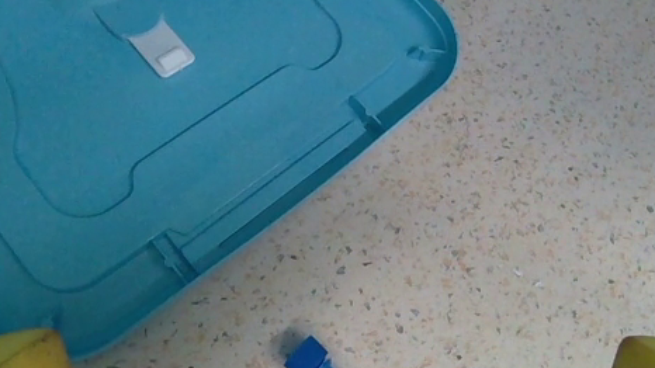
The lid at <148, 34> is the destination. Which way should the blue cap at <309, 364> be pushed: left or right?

Left

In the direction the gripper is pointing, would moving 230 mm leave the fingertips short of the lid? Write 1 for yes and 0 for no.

0

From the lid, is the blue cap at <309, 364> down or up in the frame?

Down

